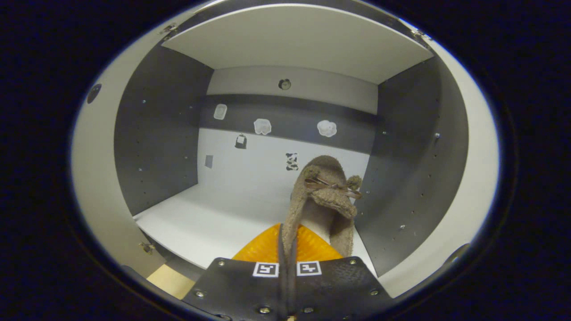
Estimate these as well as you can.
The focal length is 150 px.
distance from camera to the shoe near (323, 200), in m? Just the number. 0.122
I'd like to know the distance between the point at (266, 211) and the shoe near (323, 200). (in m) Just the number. 0.242
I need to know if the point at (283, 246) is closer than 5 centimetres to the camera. No
